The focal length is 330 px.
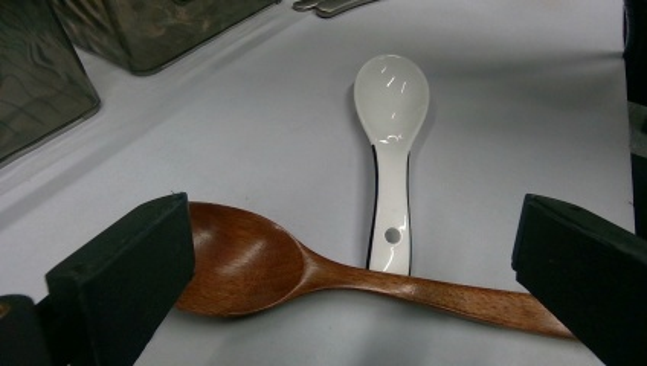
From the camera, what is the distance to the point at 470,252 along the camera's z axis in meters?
0.14

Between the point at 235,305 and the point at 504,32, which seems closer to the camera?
the point at 235,305

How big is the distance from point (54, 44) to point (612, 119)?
0.32 metres

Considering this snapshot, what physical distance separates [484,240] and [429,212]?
2.6 centimetres

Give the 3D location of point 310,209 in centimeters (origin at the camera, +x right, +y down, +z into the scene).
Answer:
(-0.6, 1.2, 14.9)

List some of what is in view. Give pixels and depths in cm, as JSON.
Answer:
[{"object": "white ceramic spoon", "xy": [391, 98], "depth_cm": 18.4}, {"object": "wooden spoon", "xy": [252, 264], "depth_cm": 12.5}]

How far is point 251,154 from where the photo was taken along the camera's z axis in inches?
6.58

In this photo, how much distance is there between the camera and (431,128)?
192 mm

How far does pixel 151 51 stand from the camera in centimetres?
19.2

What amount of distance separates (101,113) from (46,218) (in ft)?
0.22

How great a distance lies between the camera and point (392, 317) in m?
0.12

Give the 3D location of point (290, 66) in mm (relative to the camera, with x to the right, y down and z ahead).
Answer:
(-22, -77, 218)

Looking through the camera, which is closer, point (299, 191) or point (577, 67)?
point (299, 191)

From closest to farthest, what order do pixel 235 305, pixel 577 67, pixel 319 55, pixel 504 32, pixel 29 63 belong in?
1. pixel 235 305
2. pixel 29 63
3. pixel 319 55
4. pixel 577 67
5. pixel 504 32

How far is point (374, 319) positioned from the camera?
0.400 ft

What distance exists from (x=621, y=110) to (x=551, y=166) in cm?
9.3

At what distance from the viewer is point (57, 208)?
13.9 cm

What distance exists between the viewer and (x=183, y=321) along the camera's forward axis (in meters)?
0.12
